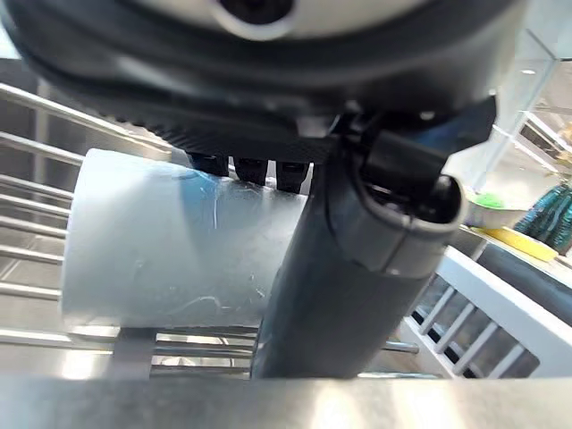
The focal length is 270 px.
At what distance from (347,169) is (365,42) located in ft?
0.073

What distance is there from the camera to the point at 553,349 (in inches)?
6.31

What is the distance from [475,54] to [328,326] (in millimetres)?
63

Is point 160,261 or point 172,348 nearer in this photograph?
point 160,261

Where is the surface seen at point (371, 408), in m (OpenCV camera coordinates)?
(0.017, 0.043, 0.063)

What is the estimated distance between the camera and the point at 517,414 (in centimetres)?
7.9

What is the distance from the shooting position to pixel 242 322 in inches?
4.55

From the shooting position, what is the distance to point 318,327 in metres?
0.070

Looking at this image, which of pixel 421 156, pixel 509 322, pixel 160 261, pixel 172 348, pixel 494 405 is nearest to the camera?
pixel 421 156

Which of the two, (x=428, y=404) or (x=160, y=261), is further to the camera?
(x=160, y=261)

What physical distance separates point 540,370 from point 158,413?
20.9 centimetres

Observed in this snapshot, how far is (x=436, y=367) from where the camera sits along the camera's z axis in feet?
0.663

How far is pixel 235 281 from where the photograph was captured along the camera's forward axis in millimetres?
107

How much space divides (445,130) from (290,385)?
64mm

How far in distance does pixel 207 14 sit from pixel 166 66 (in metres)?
0.011

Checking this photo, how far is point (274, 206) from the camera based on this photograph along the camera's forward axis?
0.387 ft

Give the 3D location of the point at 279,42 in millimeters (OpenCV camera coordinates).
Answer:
(-3, -29, 43)

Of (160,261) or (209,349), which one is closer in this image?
(160,261)

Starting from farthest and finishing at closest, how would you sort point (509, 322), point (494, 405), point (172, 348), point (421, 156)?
point (509, 322) > point (172, 348) > point (494, 405) > point (421, 156)

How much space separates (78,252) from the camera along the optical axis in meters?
0.090

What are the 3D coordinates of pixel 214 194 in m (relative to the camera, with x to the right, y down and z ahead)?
(-0.034, -0.012, 0.110)

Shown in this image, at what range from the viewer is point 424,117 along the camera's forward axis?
54 mm

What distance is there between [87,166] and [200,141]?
0.056 m
